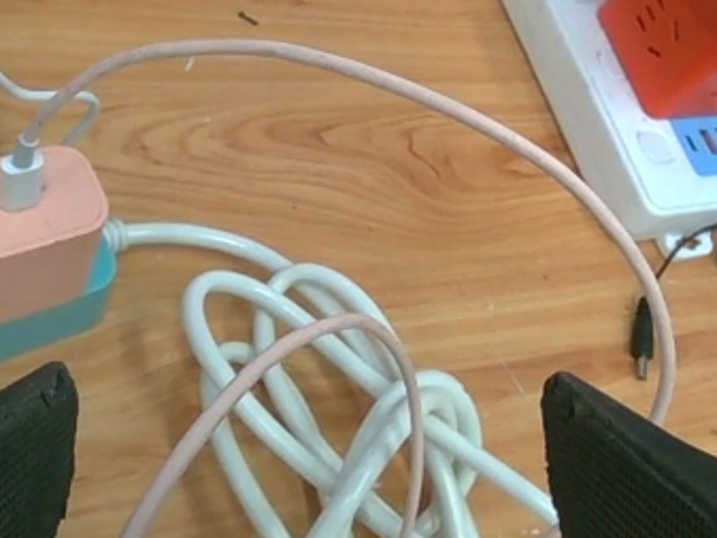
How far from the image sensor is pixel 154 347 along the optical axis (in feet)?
0.98

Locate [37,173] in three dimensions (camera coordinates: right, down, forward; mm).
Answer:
(-77, -23, 215)

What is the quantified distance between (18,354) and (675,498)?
0.752ft

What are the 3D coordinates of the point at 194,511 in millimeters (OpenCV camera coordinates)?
(-51, 75, 281)

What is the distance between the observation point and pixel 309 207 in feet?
1.14

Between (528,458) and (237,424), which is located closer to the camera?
(237,424)

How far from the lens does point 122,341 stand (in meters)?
0.30

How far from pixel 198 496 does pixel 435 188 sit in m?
0.16

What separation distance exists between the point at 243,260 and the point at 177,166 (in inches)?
1.71

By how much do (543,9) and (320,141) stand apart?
0.415 feet

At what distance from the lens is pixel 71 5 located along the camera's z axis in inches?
13.67

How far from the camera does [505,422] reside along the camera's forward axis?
339mm

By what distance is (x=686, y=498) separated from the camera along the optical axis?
0.310ft

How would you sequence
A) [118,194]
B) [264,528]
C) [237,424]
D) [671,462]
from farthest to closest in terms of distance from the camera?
1. [118,194]
2. [237,424]
3. [264,528]
4. [671,462]

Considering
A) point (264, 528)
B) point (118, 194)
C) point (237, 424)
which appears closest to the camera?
point (264, 528)

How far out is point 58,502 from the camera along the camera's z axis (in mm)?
139

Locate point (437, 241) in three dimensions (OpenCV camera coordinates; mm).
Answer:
(30, -11, 364)

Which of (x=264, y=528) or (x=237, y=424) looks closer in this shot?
(x=264, y=528)

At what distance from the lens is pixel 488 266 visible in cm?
36.7

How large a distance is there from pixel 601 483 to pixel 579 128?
0.30 m

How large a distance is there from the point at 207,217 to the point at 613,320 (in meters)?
0.17

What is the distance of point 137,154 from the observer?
0.33 metres

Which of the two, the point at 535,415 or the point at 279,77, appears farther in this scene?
the point at 279,77
